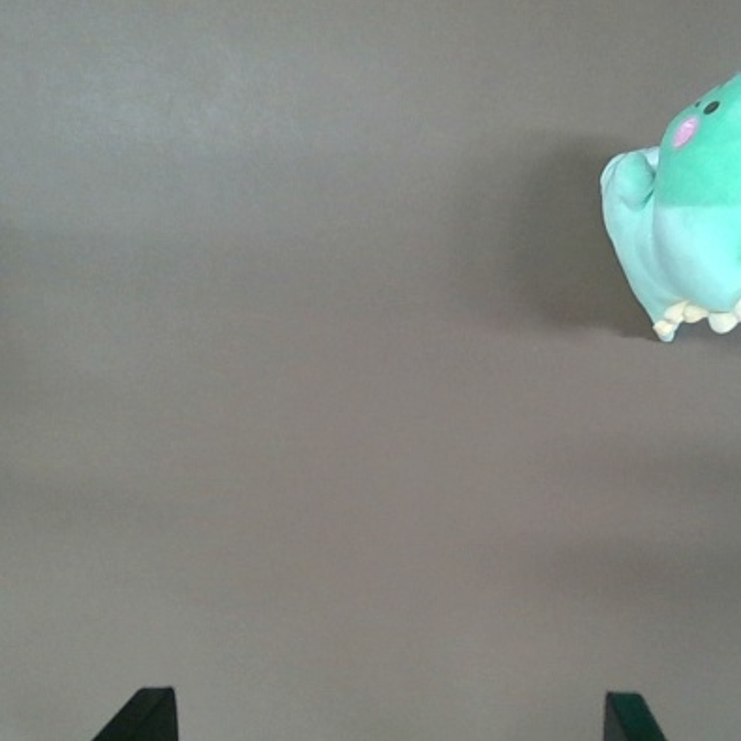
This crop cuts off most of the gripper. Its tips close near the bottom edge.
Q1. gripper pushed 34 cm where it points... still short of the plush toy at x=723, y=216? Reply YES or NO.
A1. NO

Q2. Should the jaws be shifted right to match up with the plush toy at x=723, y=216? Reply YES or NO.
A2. YES

